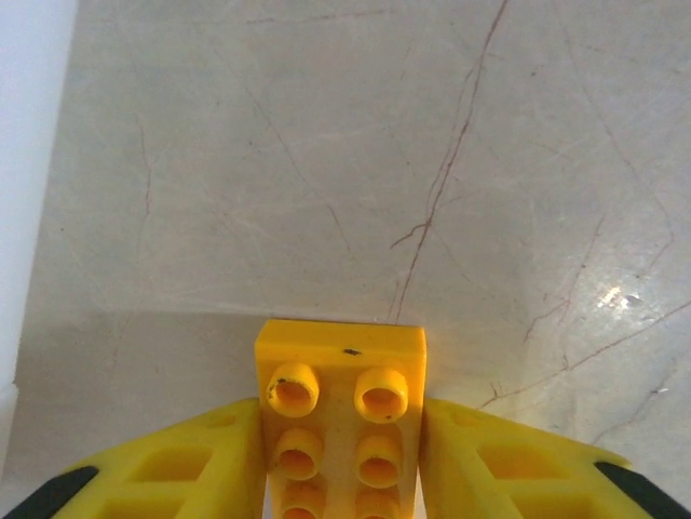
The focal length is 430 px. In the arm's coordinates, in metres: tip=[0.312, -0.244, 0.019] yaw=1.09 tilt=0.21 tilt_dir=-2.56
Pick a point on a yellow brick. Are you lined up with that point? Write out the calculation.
Yellow brick: pixel (340, 416)
Going straight down, the gripper lands at: (342, 421)
Error right in the picture ≈ 0.002 m
Error up in the picture ≈ 0.010 m
Picture right, in the arm's axes = (cos(yaw), sin(yaw)) = (cos(1.09), sin(1.09)) = (0.462, 0.887)
Picture up, in the arm's axes = (-sin(yaw), cos(yaw)) = (-0.887, 0.462)
Move = error right × picture right + error up × picture up = 0.002 × (0.462, 0.887) + 0.010 × (-0.887, 0.462) = (-0.008, 0.006) m
New position = tip + move = (0.312, -0.244) + (-0.008, 0.006) = (0.304, -0.238) m
Length of the move = √((-0.008)² + 0.006²) = 0.010 m
Lined up (within 0.02 m)? 0.010 < 0.02, so yes
